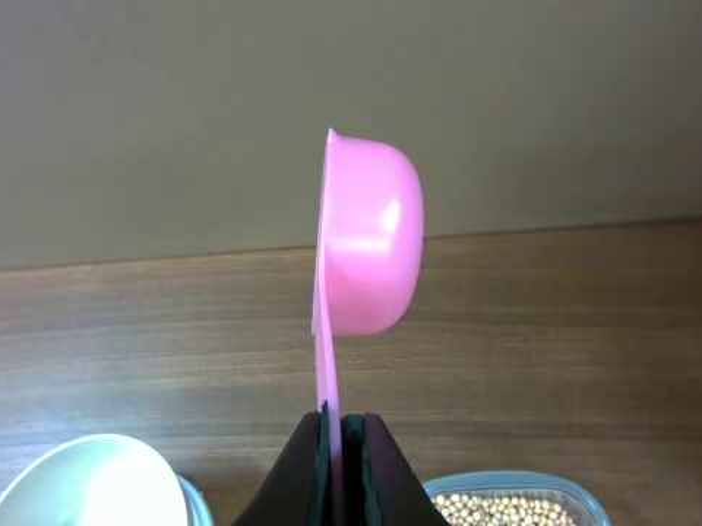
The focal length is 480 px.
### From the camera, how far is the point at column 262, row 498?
6.1 cm

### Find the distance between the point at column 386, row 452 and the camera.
7.4 cm

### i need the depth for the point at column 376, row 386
49.8 cm

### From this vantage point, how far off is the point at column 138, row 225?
56.0 cm

